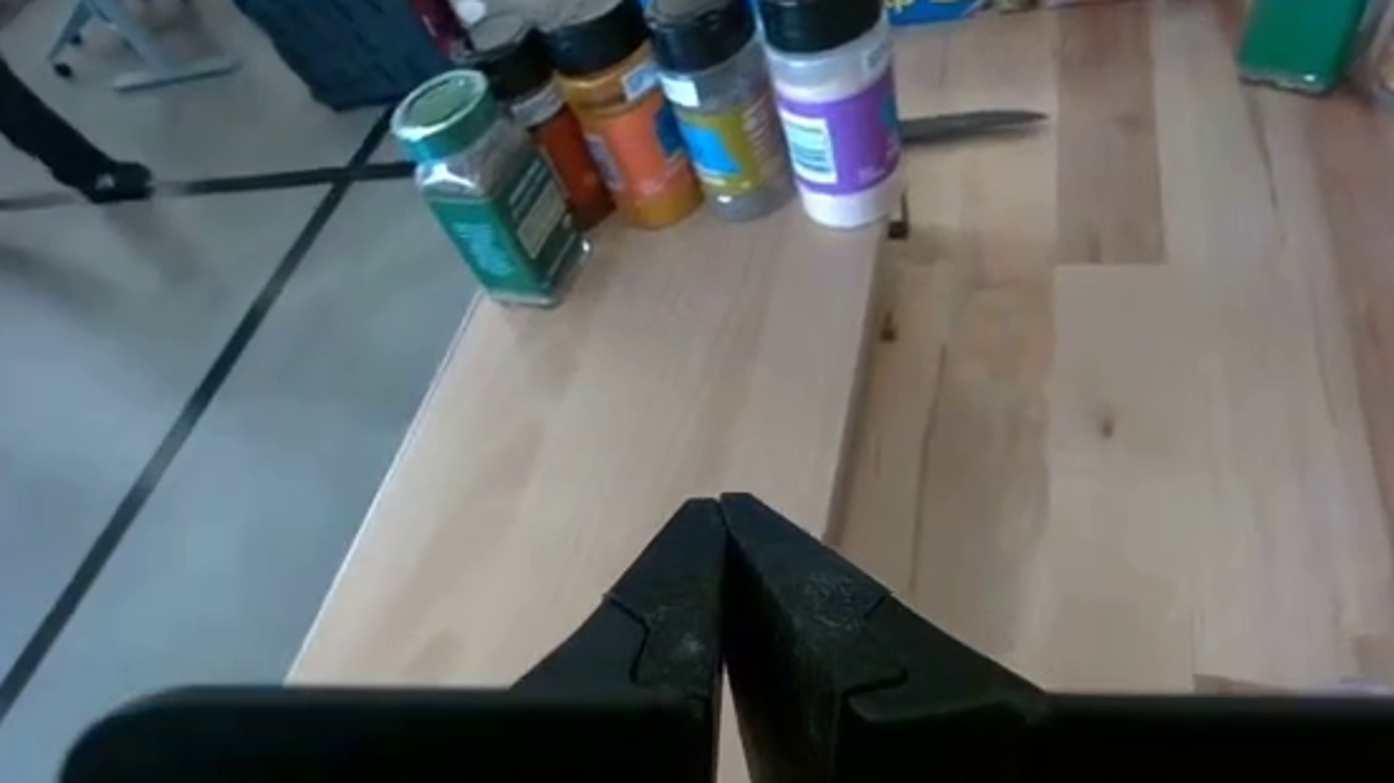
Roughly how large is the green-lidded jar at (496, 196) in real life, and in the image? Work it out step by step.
Real size ≈ 10.6 cm
Edge pixels: (421, 83), (557, 287)
Size in the image = √((557 - 421)² + (287 - 83)²) = 245 px
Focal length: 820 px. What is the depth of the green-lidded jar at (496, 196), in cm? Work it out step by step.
Distance from the camera = focal length · real size / size in the image = 820 · 10.6 / 245 = 35.5 cm
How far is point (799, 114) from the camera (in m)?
0.33
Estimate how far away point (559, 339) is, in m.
0.38
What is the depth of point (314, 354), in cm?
181.7
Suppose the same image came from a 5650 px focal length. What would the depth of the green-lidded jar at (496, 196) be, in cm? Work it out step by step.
Distance from the camera = focal length · real size / size in the image = 5650 · 10.6 / 245 = 244.4 cm
